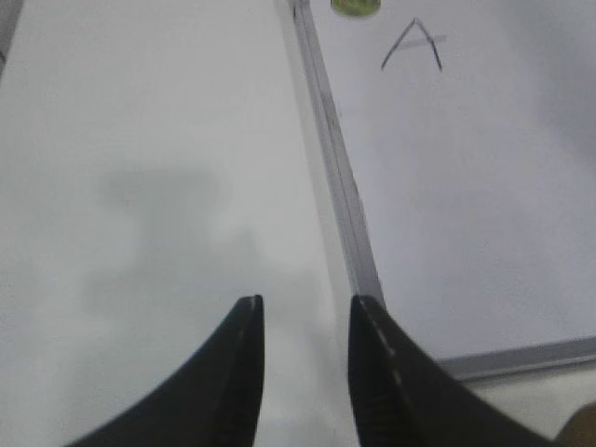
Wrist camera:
Which is more close to camera, point column 413, row 97 or point column 525, row 272?
a: point column 413, row 97
b: point column 525, row 272
-> b
Tell me which of point column 557, row 218 and point column 165, row 342 sits nearer to the lens.
a: point column 557, row 218
b: point column 165, row 342
-> b
Does point column 190, row 19 lie beyond 90 cm of the camera?
a: No
b: Yes
-> a
I'd like to know the distance between point column 59, row 272 and point column 525, row 272.
a: 36.7 cm
b: 72.3 cm
c: 280.8 cm
d: 142.5 cm
-> a
